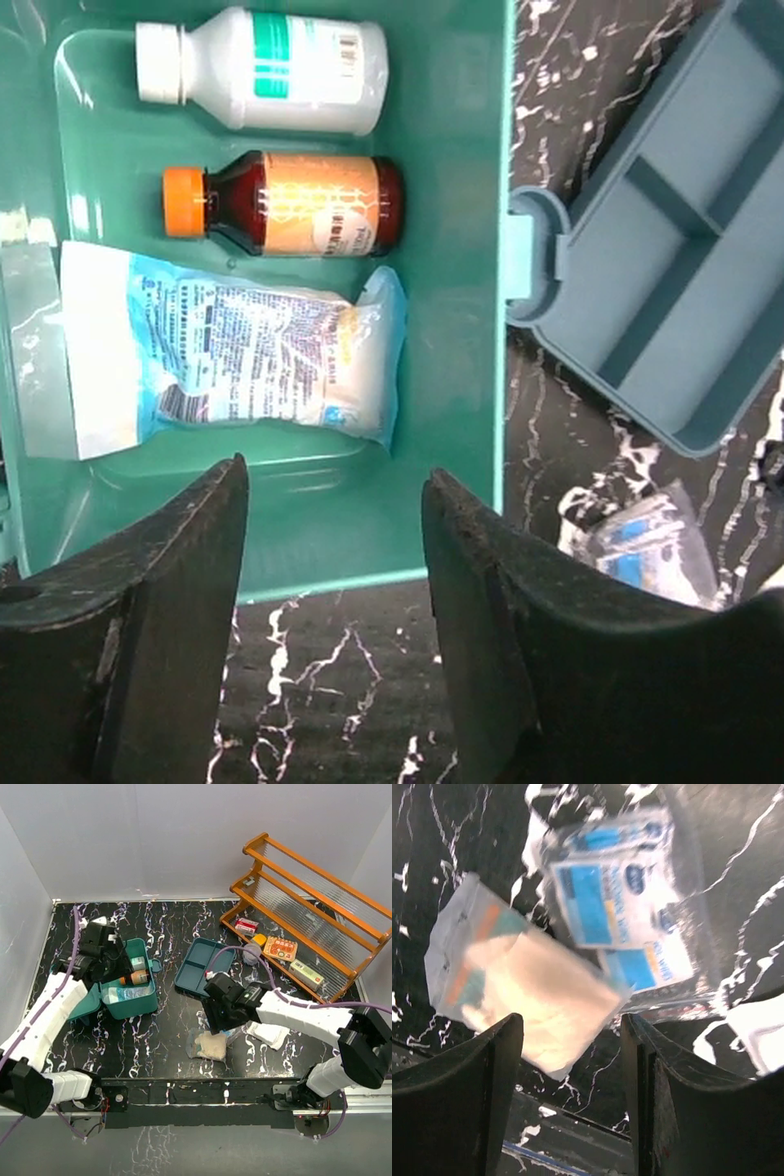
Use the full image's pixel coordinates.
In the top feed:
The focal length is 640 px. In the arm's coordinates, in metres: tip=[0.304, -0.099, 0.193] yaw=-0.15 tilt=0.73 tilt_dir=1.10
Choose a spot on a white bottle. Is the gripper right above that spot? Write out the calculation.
White bottle: pixel (262, 69)
Where the gripper would land: (247, 378)
Offset right in the image: about 0.005 m
Offset up in the image: about 0.126 m
Image right, in the arm's axes = (cos(yaw), sin(yaw)) = (cos(-0.15), sin(-0.15)) = (0.989, -0.149)
Image up, in the arm's axes = (-sin(yaw), cos(yaw)) = (0.149, 0.989)
Move = offset right * image right + offset up * image up = 0.005 * (0.989, -0.149) + 0.126 * (0.149, 0.989) = (0.024, 0.124) m
Target = tip + move = (0.304, -0.099) + (0.024, 0.124) = (0.328, 0.025) m
Length of the move = sqrt(0.024^2 + 0.124^2) = 0.126 m
Lined up (within 0.02 m)? 0.126 >= 0.02, so no
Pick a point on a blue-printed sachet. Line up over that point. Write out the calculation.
Blue-printed sachet: pixel (237, 352)
Where the gripper would land: (247, 378)
Offset right in the image: about -0.004 m
Offset up in the image: about 0.013 m
Image right, in the arm's axes = (cos(yaw), sin(yaw)) = (cos(-0.15), sin(-0.15)) = (0.989, -0.149)
Image up, in the arm's axes = (-sin(yaw), cos(yaw)) = (0.149, 0.989)
Move = offset right * image right + offset up * image up = -0.004 * (0.989, -0.149) + 0.013 * (0.149, 0.989) = (-0.002, 0.013) m
Target = tip + move = (0.304, -0.099) + (-0.002, 0.013) = (0.302, -0.086) m
Length of the move = sqrt((-0.002)^2 + 0.013^2) = 0.013 m
Lined up already (within 0.02 m)? 0.013 < 0.02, so yes
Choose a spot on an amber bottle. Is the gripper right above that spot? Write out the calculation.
Amber bottle: pixel (286, 201)
Where the gripper would land: (247, 378)
Offset right in the image: about 0.015 m
Offset up in the image: about 0.076 m
Image right, in the arm's axes = (cos(yaw), sin(yaw)) = (cos(-0.15), sin(-0.15)) = (0.989, -0.149)
Image up, in the arm's axes = (-sin(yaw), cos(yaw)) = (0.149, 0.989)
Move = offset right * image right + offset up * image up = 0.015 * (0.989, -0.149) + 0.076 * (0.149, 0.989) = (0.026, 0.073) m
Target = tip + move = (0.304, -0.099) + (0.026, 0.073) = (0.330, -0.026) m
Length of the move = sqrt(0.026^2 + 0.073^2) = 0.077 m
Lined up (within 0.02 m)? 0.077 >= 0.02, so no
